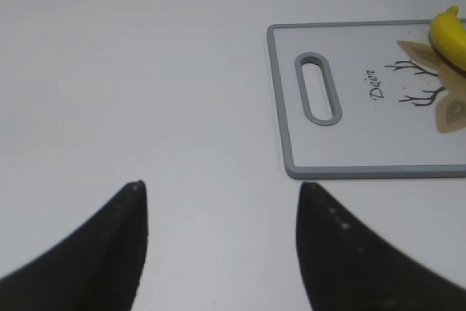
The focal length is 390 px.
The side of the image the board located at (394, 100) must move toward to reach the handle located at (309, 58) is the left.
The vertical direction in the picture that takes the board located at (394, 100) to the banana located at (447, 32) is up.
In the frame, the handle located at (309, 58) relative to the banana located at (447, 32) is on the left.
